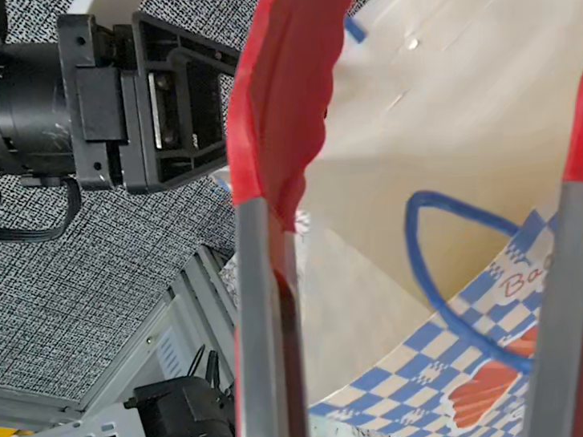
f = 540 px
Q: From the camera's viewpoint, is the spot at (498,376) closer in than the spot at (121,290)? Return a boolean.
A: True
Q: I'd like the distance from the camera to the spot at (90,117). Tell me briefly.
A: Measured from the camera, the spot at (90,117) is 24.6 cm away.
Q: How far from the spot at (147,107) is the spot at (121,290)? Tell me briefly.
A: The distance of the spot at (121,290) from the spot at (147,107) is about 59.2 cm.
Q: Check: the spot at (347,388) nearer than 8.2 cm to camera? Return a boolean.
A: False
